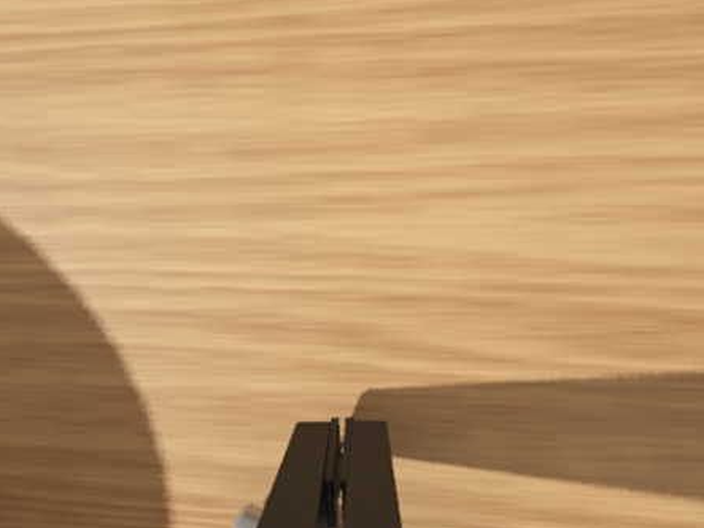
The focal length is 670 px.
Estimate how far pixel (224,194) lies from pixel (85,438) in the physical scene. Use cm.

6

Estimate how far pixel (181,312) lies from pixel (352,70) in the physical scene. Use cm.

5

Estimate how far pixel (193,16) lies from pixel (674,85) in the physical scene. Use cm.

8

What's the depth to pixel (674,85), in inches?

4

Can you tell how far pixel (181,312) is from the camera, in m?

0.12

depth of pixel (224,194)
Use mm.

116

